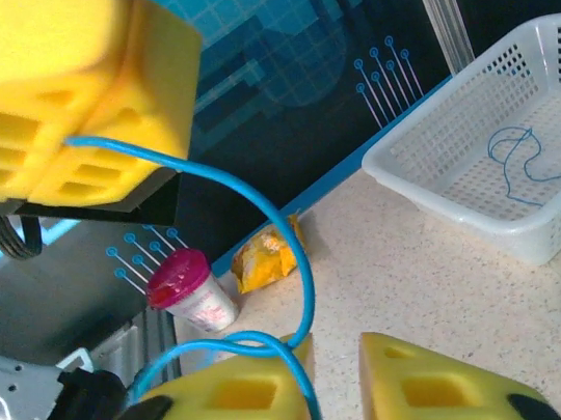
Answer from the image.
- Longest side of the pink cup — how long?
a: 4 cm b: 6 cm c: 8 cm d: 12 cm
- d
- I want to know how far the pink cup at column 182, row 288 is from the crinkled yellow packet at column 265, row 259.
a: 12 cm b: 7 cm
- a
